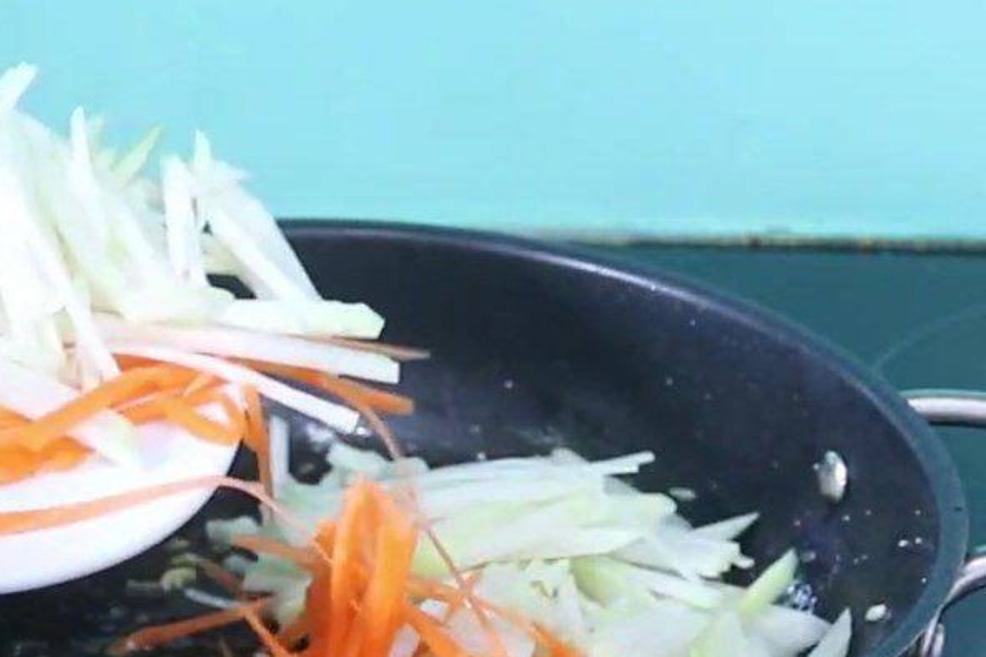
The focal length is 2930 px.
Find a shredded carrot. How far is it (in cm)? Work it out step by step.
Location: (183, 627)
Endpoints: (113, 647), (261, 604)
Apparent span = √((261 − 113)² + (647 − 604)²) = 154 px
True span ≈ 3.8 cm
Depth = focal length × true span / apparent span = 2930 × 3.8 / 154 = 72.3 cm
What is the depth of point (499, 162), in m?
0.888
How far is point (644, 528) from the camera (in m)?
0.749
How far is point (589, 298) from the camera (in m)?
0.794
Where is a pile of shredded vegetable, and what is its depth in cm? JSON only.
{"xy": [479, 619], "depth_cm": 68.4}
